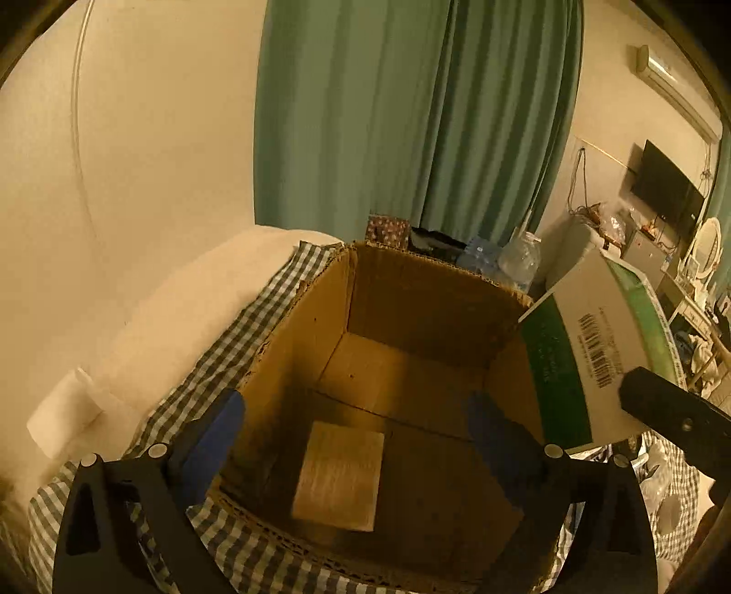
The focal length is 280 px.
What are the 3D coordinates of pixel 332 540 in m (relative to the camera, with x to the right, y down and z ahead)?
(-0.020, 0.198, 0.185)

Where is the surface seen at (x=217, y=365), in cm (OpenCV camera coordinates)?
(-16.5, 6.4, 30.4)

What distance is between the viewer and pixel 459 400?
0.31 metres

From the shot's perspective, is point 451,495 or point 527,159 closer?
point 451,495

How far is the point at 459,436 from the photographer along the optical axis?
0.904ft

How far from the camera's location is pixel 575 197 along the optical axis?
1273 mm

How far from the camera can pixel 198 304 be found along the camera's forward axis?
0.36 meters

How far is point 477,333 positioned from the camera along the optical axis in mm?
312

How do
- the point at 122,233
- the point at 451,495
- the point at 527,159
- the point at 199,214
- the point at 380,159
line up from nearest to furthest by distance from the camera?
the point at 451,495, the point at 122,233, the point at 199,214, the point at 380,159, the point at 527,159

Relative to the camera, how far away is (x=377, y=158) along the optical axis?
1.11 m

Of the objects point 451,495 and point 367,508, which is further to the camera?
point 451,495

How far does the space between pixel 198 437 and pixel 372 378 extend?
268 mm

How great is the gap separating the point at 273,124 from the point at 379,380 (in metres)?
0.61

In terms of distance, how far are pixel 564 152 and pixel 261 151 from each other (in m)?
1.72

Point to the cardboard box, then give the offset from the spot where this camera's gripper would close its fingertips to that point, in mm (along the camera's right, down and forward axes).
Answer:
[425,293], offset (77, -55, 175)

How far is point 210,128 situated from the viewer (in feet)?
1.07

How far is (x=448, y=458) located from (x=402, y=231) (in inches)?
55.88

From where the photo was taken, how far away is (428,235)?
1935mm
